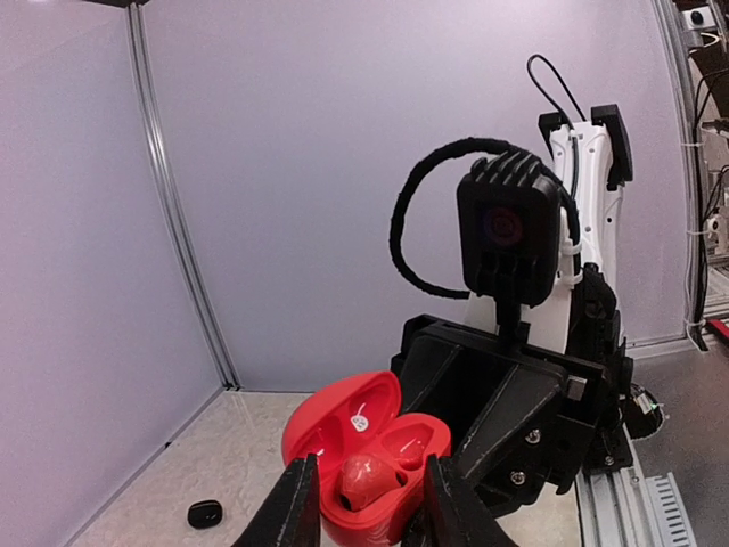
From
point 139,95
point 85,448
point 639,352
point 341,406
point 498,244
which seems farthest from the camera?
point 139,95

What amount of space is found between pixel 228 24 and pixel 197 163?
0.301m

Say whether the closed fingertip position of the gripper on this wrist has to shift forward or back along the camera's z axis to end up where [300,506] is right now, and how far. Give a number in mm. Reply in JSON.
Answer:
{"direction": "back", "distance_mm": 23}

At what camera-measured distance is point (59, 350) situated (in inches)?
20.90

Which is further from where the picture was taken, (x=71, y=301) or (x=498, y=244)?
(x=71, y=301)

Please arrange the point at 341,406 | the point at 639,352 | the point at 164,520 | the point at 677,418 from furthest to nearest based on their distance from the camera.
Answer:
1. the point at 639,352
2. the point at 164,520
3. the point at 677,418
4. the point at 341,406

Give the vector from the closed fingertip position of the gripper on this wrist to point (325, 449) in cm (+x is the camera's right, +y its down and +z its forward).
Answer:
(-1.3, -0.1, 1.3)

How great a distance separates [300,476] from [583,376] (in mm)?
125

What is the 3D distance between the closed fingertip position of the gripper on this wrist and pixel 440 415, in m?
0.059

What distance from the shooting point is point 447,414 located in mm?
150

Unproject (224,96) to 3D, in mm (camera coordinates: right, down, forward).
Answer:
(-282, -356, 720)

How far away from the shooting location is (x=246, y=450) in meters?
0.634

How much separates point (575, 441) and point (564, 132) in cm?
32.3

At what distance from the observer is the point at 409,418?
12.0cm

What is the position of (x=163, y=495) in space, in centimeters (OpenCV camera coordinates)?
(-33.3, 36.3, 53.6)

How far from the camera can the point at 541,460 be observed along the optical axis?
149 millimetres

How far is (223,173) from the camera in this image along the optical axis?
77.6 centimetres

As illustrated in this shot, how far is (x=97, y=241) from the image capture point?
0.634 meters

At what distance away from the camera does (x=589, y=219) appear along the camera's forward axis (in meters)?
0.301

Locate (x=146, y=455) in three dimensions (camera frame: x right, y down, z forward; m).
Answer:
(-0.433, 0.357, 0.659)

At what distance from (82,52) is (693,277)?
48.98 inches

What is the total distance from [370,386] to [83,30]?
91.3 cm

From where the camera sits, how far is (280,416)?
28.54 inches

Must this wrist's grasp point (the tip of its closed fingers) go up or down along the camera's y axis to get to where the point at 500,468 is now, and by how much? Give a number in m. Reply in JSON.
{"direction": "down", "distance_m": 0.025}

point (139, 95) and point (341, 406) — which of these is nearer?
point (341, 406)

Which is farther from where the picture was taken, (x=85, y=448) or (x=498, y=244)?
(x=85, y=448)

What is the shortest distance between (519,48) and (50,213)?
2.729ft
